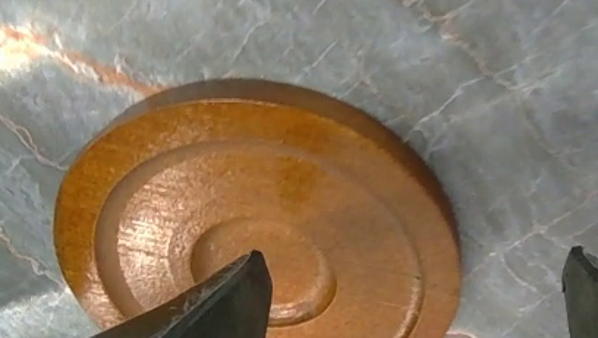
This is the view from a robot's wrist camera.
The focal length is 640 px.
Guess how far the point at x=472, y=267 is from the lens. Answer: ~17.7 centimeters
Does the camera see the point at x=268, y=62 from a shorter distance than the point at x=78, y=233? True or false? Answer: true
Depth check: which is nearer the camera, the point at x=438, y=13 or the point at x=348, y=259? Answer: the point at x=438, y=13
How far back from the lens is the point at x=513, y=230? Answer: ~16.7 centimeters
